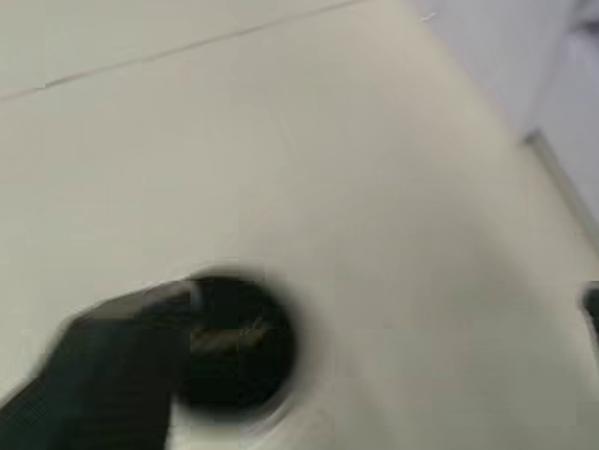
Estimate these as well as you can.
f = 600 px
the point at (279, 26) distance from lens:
32.7 cm
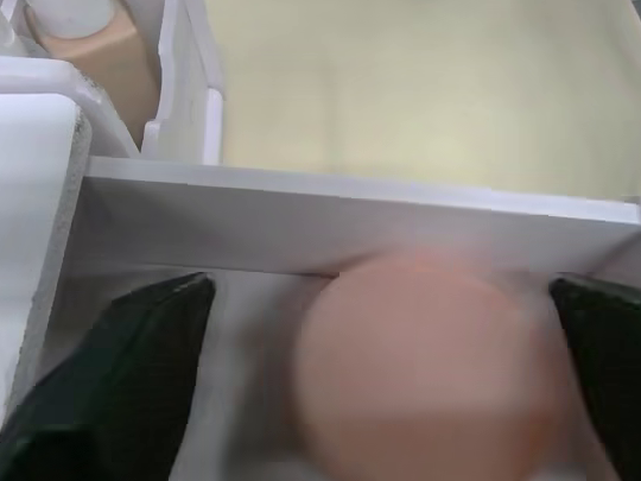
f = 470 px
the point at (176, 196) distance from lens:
9.2 cm
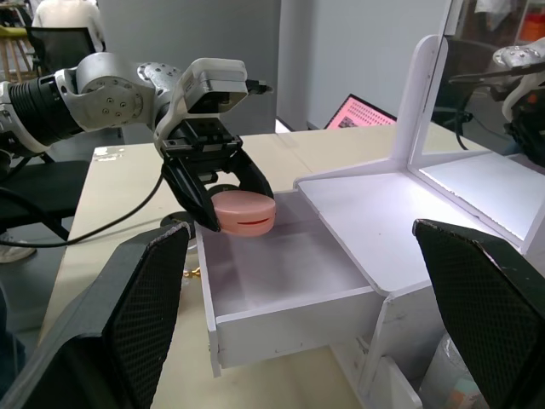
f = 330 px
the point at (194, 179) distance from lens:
26.4 cm
